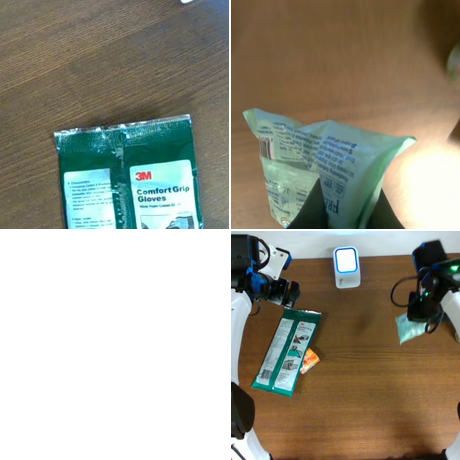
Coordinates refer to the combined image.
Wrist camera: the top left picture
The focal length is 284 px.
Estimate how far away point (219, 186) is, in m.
0.302
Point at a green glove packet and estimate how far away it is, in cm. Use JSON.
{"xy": [128, 190], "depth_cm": 28.0}
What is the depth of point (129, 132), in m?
0.287
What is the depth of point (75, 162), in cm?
29.4
